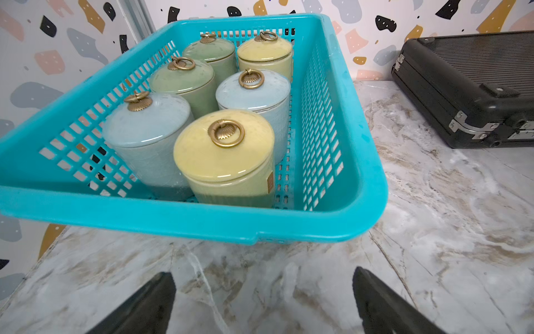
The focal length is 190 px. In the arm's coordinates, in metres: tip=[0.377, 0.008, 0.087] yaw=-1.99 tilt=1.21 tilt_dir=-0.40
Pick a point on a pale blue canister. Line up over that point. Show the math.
Pale blue canister: at (143, 127)
Spot straight below the gripper: (270, 308)
Error right in the picture ≈ -0.103 m
Error up in the picture ≈ 0.110 m
Picture right, in the arm's axes = (cos(yaw), sin(yaw)) = (cos(-1.99), sin(-1.99)) = (-0.407, -0.913)
Picture up, in the arm's axes = (-sin(yaw), cos(yaw)) = (0.913, -0.407)
Move = error right × picture right + error up × picture up = -0.103 × (-0.407, -0.913) + 0.110 × (0.913, -0.407) = (0.142, 0.049) m
Target = tip + move = (0.377, 0.008) + (0.142, 0.049) = (0.519, 0.057) m
Distance to move = √(0.142² + 0.049²) = 0.150 m
Lined up to begin with (within 0.02 m)? 0.150 ≥ 0.02, so no
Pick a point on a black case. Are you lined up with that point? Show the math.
Black case: at (466, 78)
Spot straight below the gripper: (270, 308)
Error right in the picture ≈ 0.248 m
Error up in the picture ≈ 0.207 m
Picture right, in the arm's axes = (cos(yaw), sin(yaw)) = (cos(-1.99), sin(-1.99)) = (-0.407, -0.913)
Picture up, in the arm's axes = (-sin(yaw), cos(yaw)) = (0.913, -0.407)
Move = error right × picture right + error up × picture up = 0.248 × (-0.407, -0.913) + 0.207 × (0.913, -0.407) = (0.088, -0.311) m
Target = tip + move = (0.377, 0.008) + (0.088, -0.311) = (0.465, -0.303) m
Distance to move = √(0.088² + (-0.311)²) = 0.323 m
Lined up (within 0.02 m)? 0.323 ≥ 0.02, so no
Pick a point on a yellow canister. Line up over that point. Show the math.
Yellow canister: at (223, 147)
Spot straight below the gripper: (270, 308)
Error right in the picture ≈ -0.027 m
Error up in the picture ≈ 0.076 m
Picture right, in the arm's axes = (cos(yaw), sin(yaw)) = (cos(-1.99), sin(-1.99)) = (-0.407, -0.913)
Picture up, in the arm's axes = (-sin(yaw), cos(yaw)) = (0.913, -0.407)
Move = error right × picture right + error up × picture up = -0.027 × (-0.407, -0.913) + 0.076 × (0.913, -0.407) = (0.080, -0.006) m
Target = tip + move = (0.377, 0.008) + (0.080, -0.006) = (0.457, 0.002) m
Distance to move = √(0.080² + (-0.006)²) = 0.080 m
Lined up to begin with (within 0.02 m)? 0.080 ≥ 0.02, so no
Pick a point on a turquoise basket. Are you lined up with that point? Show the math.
Turquoise basket: at (67, 181)
Spot straight below the gripper: (270, 308)
Error right in the picture ≈ -0.174 m
Error up in the picture ≈ 0.080 m
Picture right, in the arm's axes = (cos(yaw), sin(yaw)) = (cos(-1.99), sin(-1.99)) = (-0.407, -0.913)
Picture up, in the arm's axes = (-sin(yaw), cos(yaw)) = (0.913, -0.407)
Move = error right × picture right + error up × picture up = -0.174 × (-0.407, -0.913) + 0.080 × (0.913, -0.407) = (0.144, 0.126) m
Target = tip + move = (0.377, 0.008) + (0.144, 0.126) = (0.521, 0.134) m
Distance to move = √(0.144² + 0.126²) = 0.191 m
Lined up (within 0.02 m)? 0.191 ≥ 0.02, so no
